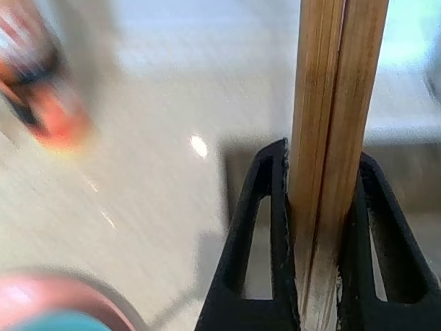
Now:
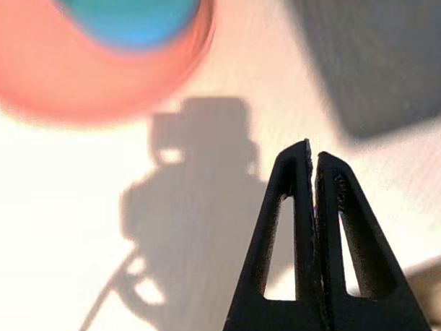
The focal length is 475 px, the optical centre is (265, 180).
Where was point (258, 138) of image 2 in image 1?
out of view
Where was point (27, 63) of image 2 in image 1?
out of view
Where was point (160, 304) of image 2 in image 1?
out of view
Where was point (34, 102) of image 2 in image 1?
out of view
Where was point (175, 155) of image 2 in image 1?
out of view
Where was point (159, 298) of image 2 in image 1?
out of view
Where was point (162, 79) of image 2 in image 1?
out of view
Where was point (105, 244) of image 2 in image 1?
out of view
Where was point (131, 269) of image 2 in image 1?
out of view
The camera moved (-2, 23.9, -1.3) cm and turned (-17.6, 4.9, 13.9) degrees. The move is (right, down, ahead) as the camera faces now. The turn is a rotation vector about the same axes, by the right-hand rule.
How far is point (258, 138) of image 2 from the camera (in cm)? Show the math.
In image 1: out of view, so can't triangulate
Depth ~ 36.2 cm
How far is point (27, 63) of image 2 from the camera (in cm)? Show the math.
In image 1: out of view, so can't triangulate
Depth ~ 36.7 cm
